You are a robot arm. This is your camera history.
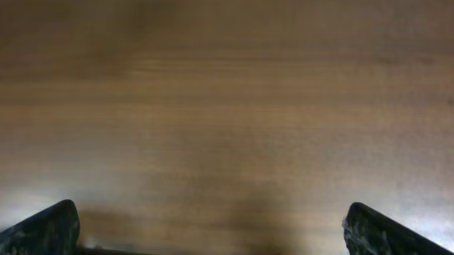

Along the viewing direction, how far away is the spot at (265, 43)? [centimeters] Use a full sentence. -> Along the camera's viewing axis, the spot at (265, 43) is 44.1 centimetres out.
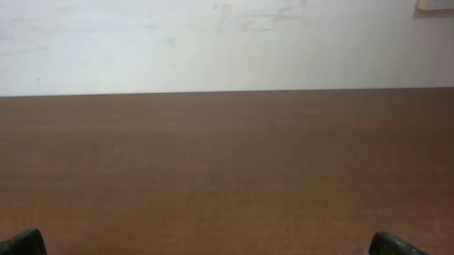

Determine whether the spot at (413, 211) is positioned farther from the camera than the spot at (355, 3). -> no
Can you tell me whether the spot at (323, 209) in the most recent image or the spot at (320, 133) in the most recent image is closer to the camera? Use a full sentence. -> Of the spot at (323, 209) in the most recent image and the spot at (320, 133) in the most recent image, the one in front from the camera's view is the spot at (323, 209) in the most recent image.
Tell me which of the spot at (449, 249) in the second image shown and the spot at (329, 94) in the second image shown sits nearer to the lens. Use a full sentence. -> Comparing the spot at (449, 249) in the second image shown with the spot at (329, 94) in the second image shown, the nearer to the camera is the spot at (449, 249) in the second image shown.
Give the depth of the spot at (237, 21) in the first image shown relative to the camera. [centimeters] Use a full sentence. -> The spot at (237, 21) in the first image shown sits 45.0 centimetres from the camera.
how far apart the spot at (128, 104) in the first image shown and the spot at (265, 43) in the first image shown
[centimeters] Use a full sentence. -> The spot at (265, 43) in the first image shown lies at a distance from the spot at (128, 104) in the first image shown of about 25.9 centimetres.
